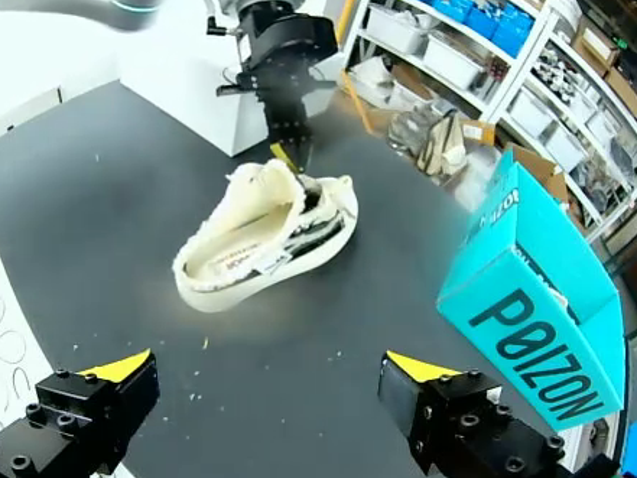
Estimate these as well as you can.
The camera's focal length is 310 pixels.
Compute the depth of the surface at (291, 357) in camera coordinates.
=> Roughly 0.309 m.
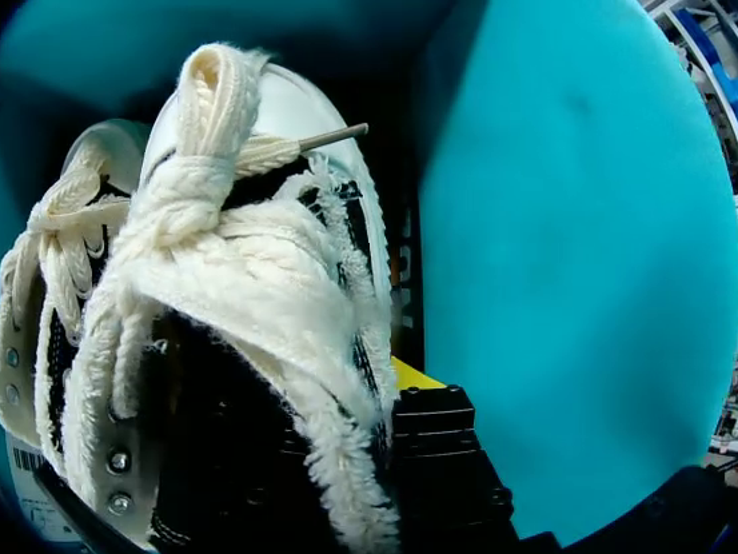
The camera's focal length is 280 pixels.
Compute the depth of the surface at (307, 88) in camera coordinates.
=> Roughly 0.087 m.
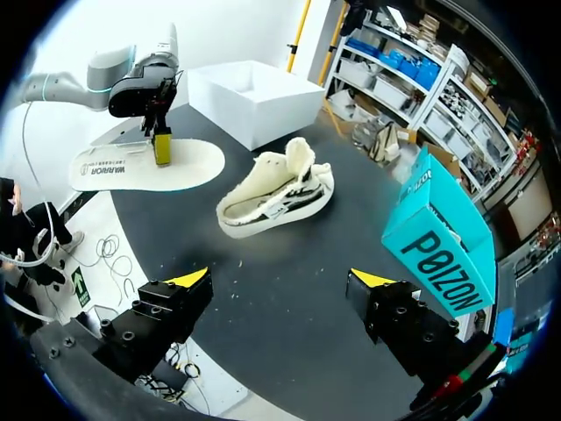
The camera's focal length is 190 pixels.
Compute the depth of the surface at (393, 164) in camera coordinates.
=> Roughly 1.580 m.
